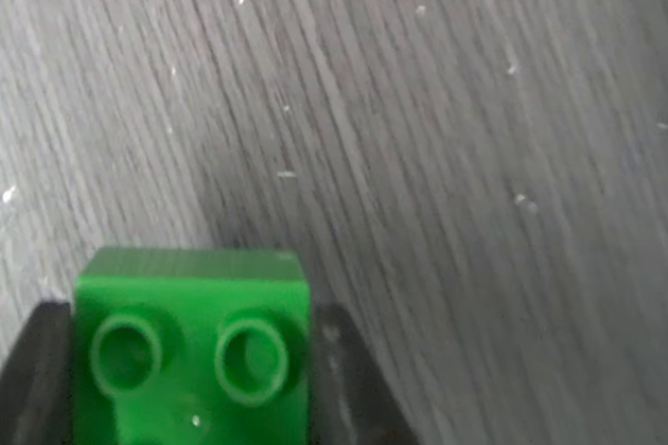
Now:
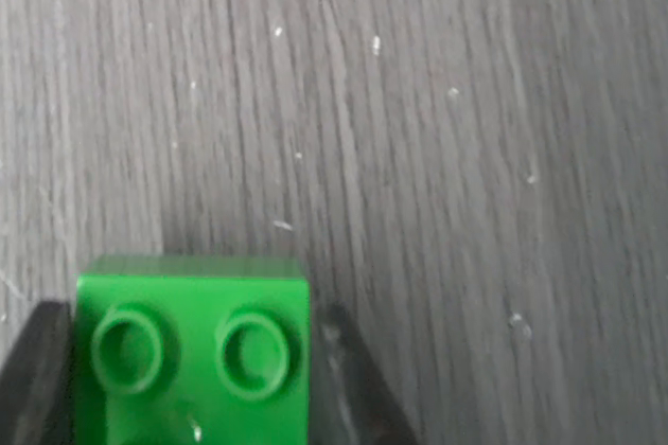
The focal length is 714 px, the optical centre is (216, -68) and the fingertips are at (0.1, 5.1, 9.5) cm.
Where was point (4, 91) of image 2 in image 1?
[3, 125]
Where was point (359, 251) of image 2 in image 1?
[361, 178]
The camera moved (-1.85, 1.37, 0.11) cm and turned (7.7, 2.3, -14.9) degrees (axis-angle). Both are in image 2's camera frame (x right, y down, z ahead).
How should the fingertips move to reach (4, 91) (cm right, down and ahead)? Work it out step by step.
In image 1: (3, 125)
Lens distortion: small
With the camera's turn undone = (3, 125) rotated by (-7.7, -2.3, 14.9) degrees = (-96, 165)
Disparity in x = -96 − 4 = -100 px
Pixels from centre = -96 − 216 = -312 px
Depth = (focal length × move right − pixels from centre × move ahead) / disparity = (714 × (-1.85) − (-312) × 0.11) / (-100) = (-1320.9 − (-34.32)) / (-100) = -1286.58 / (-100) = 12.9 cm
Right of the camera ≈ -3.8 cm
Down from the camera ≈ 2.7 cm
Offset = (right, down, depth) − fingertips = (-3.8, 2.7, 12.9) − (0.1, 5.1, 9.5) = (-3.9, -2.4, 3.4) cm
Would closing now pinch that exact spot? no
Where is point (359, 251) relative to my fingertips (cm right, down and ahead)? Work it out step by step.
In image 1: (361, 178)
Lens distortion: small
With the camera's turn undone = (361, 178) rotated by (-7.7, -2.3, 14.9) degrees = (255, 316)
Disparity in x = 255 − 359 = -104 px
Pixels from centre = 255 − 216 = 39 px
Depth = (focal length × move right − pixels from centre × move ahead) / disparity = (714 × (-1.85) − 39 × 0.11) / (-104) = (-1320.9 − 4.29) / (-104) = -1325.19 / (-104) = 12.7 cm
Right of the camera ≈ 2.6 cm
Down from the camera ≈ 5.3 cm
Offset = (right, down, depth) − fingertips = (2.6, 5.3, 12.7) − (0.1, 5.1, 9.5) = (2.5, 0.2, 3.2) cm
Would closing now pinch that exact spot? no
